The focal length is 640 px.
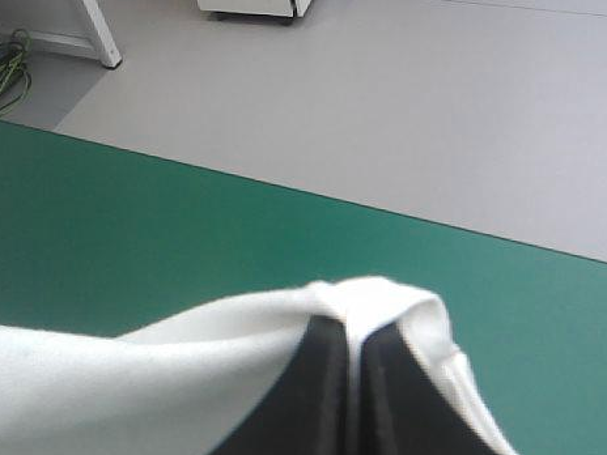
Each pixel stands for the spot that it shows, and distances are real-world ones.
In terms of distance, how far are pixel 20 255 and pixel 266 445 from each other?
69.7 cm

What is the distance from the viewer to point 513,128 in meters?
1.38

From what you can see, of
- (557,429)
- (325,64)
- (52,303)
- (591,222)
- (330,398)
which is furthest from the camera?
(325,64)

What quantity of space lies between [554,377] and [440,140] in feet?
3.08

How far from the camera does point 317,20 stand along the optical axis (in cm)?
180.1

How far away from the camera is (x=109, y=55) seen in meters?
1.81

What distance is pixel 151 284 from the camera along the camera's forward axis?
65.4 cm

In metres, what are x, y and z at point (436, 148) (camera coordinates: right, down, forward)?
(0.288, -0.172, 1.382)

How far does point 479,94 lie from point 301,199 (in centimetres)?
92.3

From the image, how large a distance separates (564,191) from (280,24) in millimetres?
963

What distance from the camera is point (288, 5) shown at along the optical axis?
1.77 m

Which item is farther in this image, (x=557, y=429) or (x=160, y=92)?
(x=160, y=92)

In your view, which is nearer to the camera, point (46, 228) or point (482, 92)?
point (46, 228)

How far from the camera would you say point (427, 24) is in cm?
169.2

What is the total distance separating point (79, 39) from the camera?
1.85m

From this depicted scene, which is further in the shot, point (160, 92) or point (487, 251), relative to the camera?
point (160, 92)

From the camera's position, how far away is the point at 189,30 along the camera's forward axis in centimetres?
187.9

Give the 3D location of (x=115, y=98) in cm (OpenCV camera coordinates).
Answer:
(-49.1, -33.9, 172.0)

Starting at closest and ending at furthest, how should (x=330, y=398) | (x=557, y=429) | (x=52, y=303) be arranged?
1. (x=330, y=398)
2. (x=557, y=429)
3. (x=52, y=303)

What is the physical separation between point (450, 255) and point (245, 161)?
0.92 m

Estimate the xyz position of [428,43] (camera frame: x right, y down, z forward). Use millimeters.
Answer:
(323, -476, 1635)

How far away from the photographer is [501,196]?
4.140 feet

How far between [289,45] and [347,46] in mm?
163
